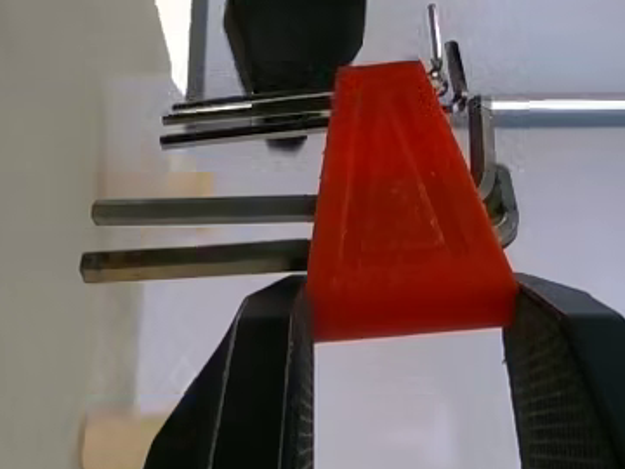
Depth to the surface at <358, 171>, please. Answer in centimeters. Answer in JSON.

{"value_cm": 11.4}

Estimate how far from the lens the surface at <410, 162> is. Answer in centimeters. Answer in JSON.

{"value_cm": 11.4}

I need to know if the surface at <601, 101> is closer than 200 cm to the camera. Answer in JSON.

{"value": true}

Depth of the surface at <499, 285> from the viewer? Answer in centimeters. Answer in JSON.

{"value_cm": 9.2}

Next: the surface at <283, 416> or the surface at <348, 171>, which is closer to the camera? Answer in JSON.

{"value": "surface at <283, 416>"}

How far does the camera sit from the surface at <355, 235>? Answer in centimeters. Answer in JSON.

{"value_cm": 10.1}

